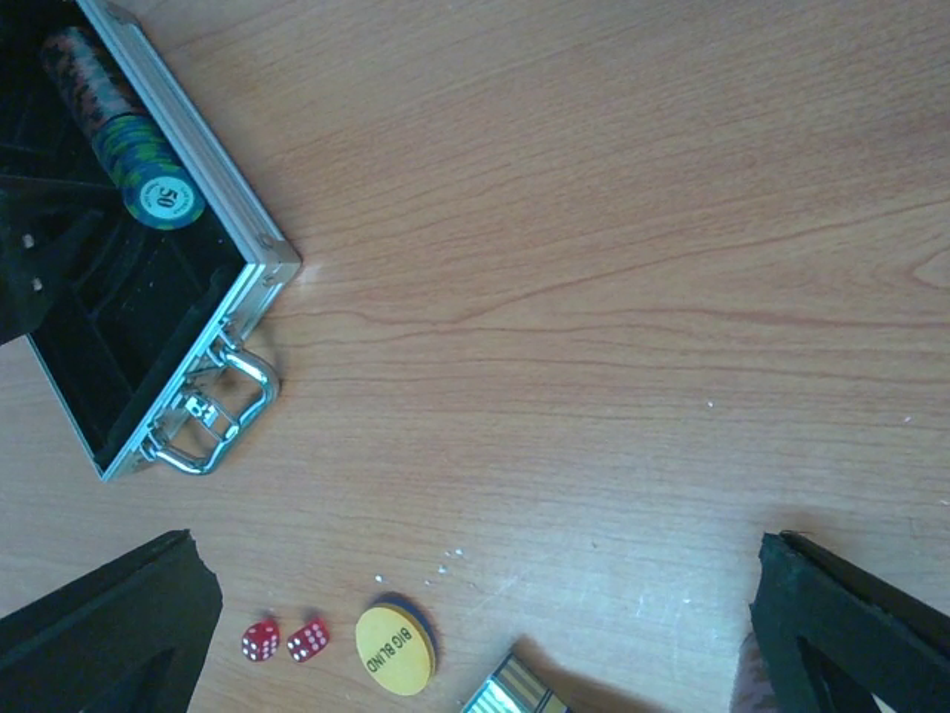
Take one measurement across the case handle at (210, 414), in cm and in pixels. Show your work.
Real span ~ 4.1 cm
Edges: (182, 391), (239, 437)
Span in pixels = sqrt((239 - 182)**2 + (437 - 391)**2) = 73 px
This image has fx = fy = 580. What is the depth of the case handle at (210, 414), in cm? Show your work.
Distance = focal length * real span / span in pixels = 580 * 4.1 / 73 = 32.6 cm
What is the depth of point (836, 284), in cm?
18.7
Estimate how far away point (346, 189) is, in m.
0.282
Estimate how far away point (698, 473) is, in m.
0.217
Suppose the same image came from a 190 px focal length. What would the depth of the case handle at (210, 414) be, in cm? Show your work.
Distance = focal length * real span / span in pixels = 190 * 4.1 / 73 = 10.7 cm
